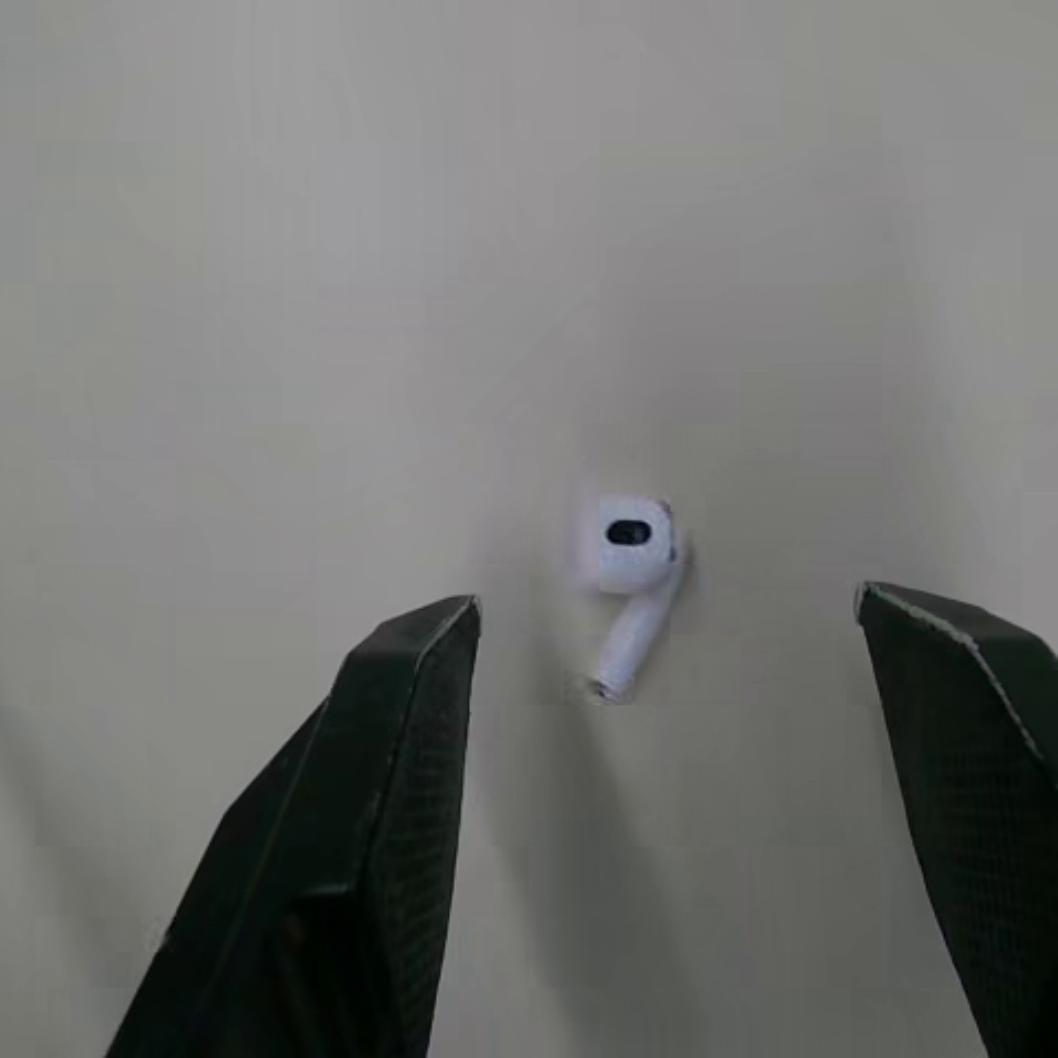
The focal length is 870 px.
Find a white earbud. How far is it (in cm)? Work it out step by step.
Pixel: (631, 549)
Edge pixels: (633, 497), (633, 682)
Size in the image = 682 - 497 = 185 px
Actual size: about 2.8 cm
Distance = focal length * actual size / size in the image = 870 * 2.8 / 185 = 13.2 cm
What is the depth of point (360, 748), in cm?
6.7
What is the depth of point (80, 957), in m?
0.142
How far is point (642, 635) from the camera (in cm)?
12.9
